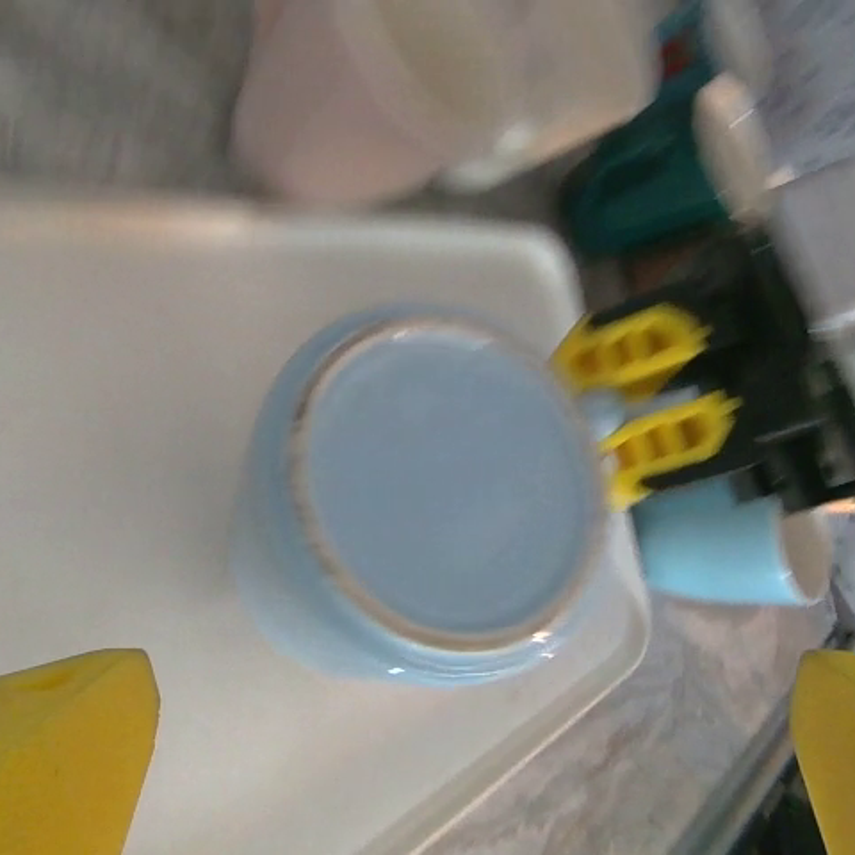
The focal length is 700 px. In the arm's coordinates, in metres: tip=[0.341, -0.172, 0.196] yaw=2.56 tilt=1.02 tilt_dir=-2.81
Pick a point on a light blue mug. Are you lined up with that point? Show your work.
Light blue mug: pixel (713, 547)
Spot straight below the gripper: (70, 660)
Gap right in the picture: about 0.318 m
Gap up in the picture: about 0.058 m
Picture right, in the arm's axes = (cos(yaw), sin(yaw)) = (cos(2.56), sin(2.56)) = (-0.836, 0.549)
Picture up, in the arm's axes = (-sin(yaw), cos(yaw)) = (-0.549, -0.836)
Move = gap right * picture right + gap up * picture up = 0.318 * (-0.836, 0.549) + 0.058 * (-0.549, -0.836) = (-0.298, 0.126) m
New position = tip + move = (0.341, -0.172) + (-0.298, 0.126) = (0.043, -0.046) m
Distance to move = sqrt((-0.298)^2 + 0.126^2) = 0.324 m
Lined up (within 0.02 m)? 0.324 >= 0.02, so no
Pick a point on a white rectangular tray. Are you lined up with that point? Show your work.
White rectangular tray: pixel (88, 348)
Spot straight below the gripper: (70, 660)
Gap right in the picture: about -0.011 m (measured parallel to the ground, though from here the point appears right of the landing spot)
Gap up in the picture: about 0.100 m
Picture right, in the arm's axes = (cos(yaw), sin(yaw)) = (cos(2.56), sin(2.56)) = (-0.836, 0.549)
Picture up, in the arm's axes = (-sin(yaw), cos(yaw)) = (-0.549, -0.836)
Move = gap right * picture right + gap up * picture up = -0.011 * (-0.836, 0.549) + 0.100 * (-0.549, -0.836) = (-0.046, -0.090) m
New position = tip + move = (0.341, -0.172) + (-0.046, -0.090) = (0.295, -0.262) m
Distance to move = sqrt((-0.046)^2 + (-0.090)^2) = 0.101 m
Lined up (within 0.02 m)? 0.101 >= 0.02, so no
